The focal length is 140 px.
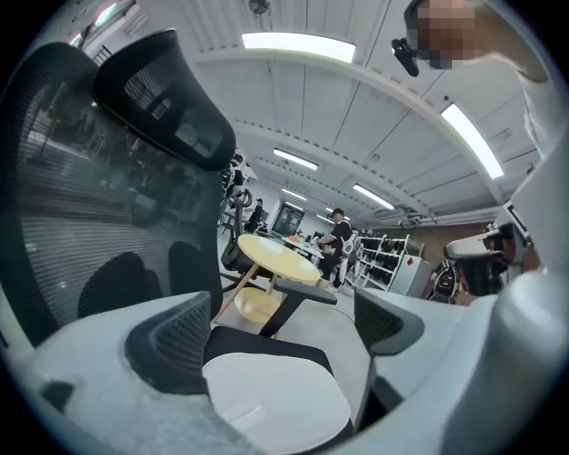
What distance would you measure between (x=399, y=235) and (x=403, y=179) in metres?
2.26

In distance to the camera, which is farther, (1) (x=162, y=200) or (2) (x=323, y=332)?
(2) (x=323, y=332)

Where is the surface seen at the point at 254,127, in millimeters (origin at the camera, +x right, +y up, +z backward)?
(-745, 2437, -2838)

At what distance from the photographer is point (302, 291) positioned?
443 millimetres

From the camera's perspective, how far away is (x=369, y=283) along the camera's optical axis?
3367 millimetres

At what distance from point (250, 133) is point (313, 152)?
1629mm

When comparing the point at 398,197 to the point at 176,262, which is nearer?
the point at 176,262

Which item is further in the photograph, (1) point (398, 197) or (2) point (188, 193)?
(1) point (398, 197)

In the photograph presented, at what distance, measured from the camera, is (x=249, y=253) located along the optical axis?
0.66 m

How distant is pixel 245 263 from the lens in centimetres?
121.4

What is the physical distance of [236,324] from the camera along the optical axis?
0.94m

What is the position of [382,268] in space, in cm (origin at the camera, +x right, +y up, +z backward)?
(255.4, -108.4, -302.2)

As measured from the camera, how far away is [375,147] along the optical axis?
192.4 cm

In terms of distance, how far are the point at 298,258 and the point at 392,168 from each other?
2.71m

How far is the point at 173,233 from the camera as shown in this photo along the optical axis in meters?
0.23

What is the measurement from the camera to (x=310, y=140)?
2640 mm

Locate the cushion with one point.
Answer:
(277, 405)

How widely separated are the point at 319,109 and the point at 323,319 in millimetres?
3173
